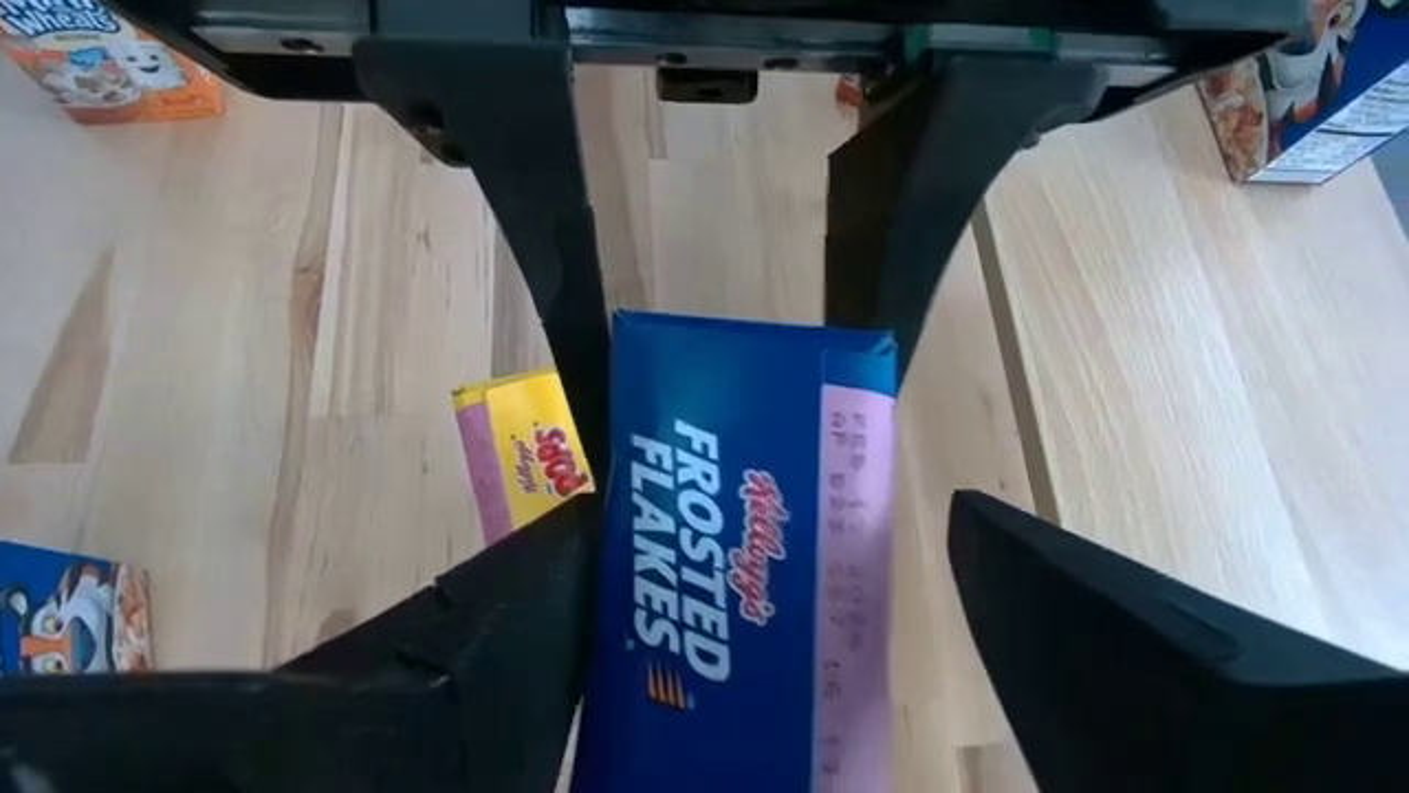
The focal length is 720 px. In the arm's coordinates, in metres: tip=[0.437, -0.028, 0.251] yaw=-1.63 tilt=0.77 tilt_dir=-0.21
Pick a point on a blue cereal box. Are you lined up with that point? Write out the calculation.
Blue cereal box: pixel (740, 675)
Where the gripper would land if it went straight down: (787, 518)
Error right in the picture ≈ -0.010 m
Error up in the picture ≈ -0.024 m
Picture right, in the arm's axes = (cos(yaw), sin(yaw)) = (cos(-1.63), sin(-1.63)) = (-0.059, -0.998)
Picture up, in the arm's axes = (-sin(yaw), cos(yaw)) = (0.998, -0.059)
Move = error right × picture right + error up × picture up = -0.010 × (-0.059, -0.998) + (-0.024) × (0.998, -0.059) = (-0.023, 0.011) m
Target = tip + move = (0.437, -0.028) + (-0.023, 0.011) = (0.414, -0.017) m
Length of the move = √((-0.023)² + 0.011²) = 0.025 m
Lined up (within 0.02 m)? 0.025 ≥ 0.02, so no
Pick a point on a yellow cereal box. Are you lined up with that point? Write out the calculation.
Yellow cereal box: pixel (525, 459)
Where the gripper would land if it went straight down: (787, 518)
Error right in the picture ≈ -0.057 m
Error up in the picture ≈ 0.047 m
Picture right, in the arm's axes = (cos(yaw), sin(yaw)) = (cos(-1.63), sin(-1.63)) = (-0.059, -0.998)
Picture up, in the arm's axes = (-sin(yaw), cos(yaw)) = (0.998, -0.059)
Move = error right × picture right + error up × picture up = -0.057 × (-0.059, -0.998) + 0.047 × (0.998, -0.059) = (0.050, 0.054) m
Target = tip + move = (0.437, -0.028) + (0.050, 0.054) = (0.487, 0.026) m
Length of the move = √(0.050² + 0.054²) = 0.074 m
Lined up (within 0.02 m)? 0.074 ≥ 0.02, so no
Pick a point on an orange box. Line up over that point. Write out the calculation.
Orange box: pixel (111, 73)
Where the gripper would land if it went straight down: (787, 518)
Error right in the picture ≈ -0.295 m
Error up in the picture ≈ 0.266 m
Picture right, in the arm's axes = (cos(yaw), sin(yaw)) = (cos(-1.63), sin(-1.63)) = (-0.059, -0.998)
Picture up, in the arm's axes = (-sin(yaw), cos(yaw)) = (0.998, -0.059)
Move = error right × picture right + error up × picture up = -0.295 × (-0.059, -0.998) + 0.266 × (0.998, -0.059) = (0.283, 0.279) m
Target = tip + move = (0.437, -0.028) + (0.283, 0.279) = (0.720, 0.251) m
Length of the move = √(0.283² + 0.279²) = 0.397 m
Lined up before the move (within 0.02 m)? 0.397 ≥ 0.02, so no
